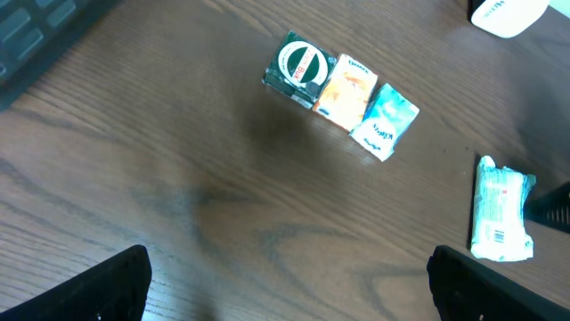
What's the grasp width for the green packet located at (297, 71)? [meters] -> 0.060 meters
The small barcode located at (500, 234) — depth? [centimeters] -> 34.3 centimeters
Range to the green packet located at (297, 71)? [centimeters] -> 30.5 centimeters
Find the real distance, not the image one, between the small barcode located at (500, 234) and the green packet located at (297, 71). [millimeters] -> 307 millimeters
